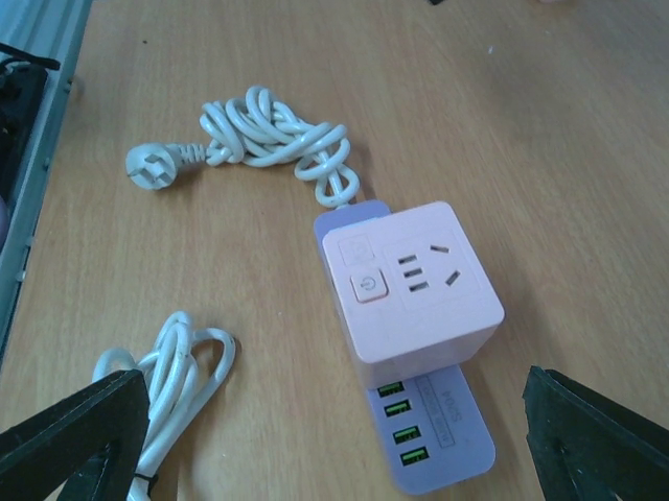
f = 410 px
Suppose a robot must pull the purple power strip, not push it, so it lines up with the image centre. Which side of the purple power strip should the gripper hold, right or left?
Left
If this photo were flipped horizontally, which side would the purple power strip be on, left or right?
Left
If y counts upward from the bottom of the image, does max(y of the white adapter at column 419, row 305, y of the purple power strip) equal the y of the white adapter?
Yes
